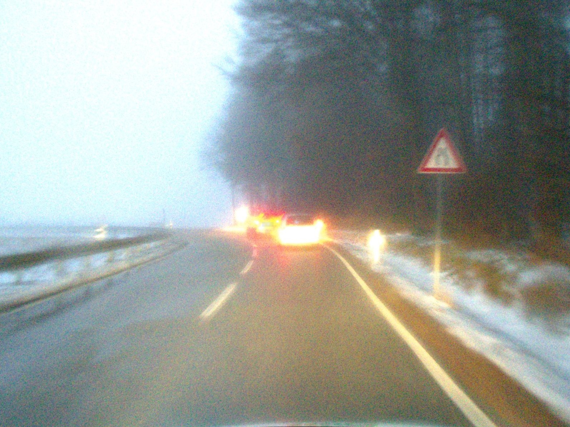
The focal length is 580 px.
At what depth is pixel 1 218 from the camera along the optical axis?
265 feet

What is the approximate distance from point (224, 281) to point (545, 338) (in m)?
7.04

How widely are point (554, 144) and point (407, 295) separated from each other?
7.47m

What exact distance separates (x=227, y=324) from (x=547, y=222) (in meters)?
9.97

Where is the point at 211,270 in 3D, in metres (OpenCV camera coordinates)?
(-1.95, 1.45, 15.29)

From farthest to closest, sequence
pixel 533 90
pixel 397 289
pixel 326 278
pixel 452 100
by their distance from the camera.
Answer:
pixel 452 100, pixel 533 90, pixel 326 278, pixel 397 289

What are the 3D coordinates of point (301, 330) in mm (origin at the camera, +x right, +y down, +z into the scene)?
(218, 1455, 7480)

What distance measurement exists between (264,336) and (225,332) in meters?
0.57

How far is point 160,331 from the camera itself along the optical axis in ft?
24.5

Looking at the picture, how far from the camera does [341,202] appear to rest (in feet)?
147

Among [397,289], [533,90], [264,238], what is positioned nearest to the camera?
[397,289]

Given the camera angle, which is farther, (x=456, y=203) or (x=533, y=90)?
(x=456, y=203)

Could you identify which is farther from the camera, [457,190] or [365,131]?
[365,131]

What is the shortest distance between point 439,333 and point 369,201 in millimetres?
31918

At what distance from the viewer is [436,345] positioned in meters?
6.70

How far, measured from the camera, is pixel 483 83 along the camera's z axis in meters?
15.8

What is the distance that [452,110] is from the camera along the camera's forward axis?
72.3 ft

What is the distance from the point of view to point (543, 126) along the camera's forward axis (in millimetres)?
14203

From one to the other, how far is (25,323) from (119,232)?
8.29m

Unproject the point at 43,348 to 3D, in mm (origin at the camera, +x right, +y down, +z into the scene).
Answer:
(-2700, 1446, 6546)

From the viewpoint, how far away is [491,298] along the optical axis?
12.0 metres

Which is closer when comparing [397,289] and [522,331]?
[522,331]

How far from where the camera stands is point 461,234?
68.3 feet
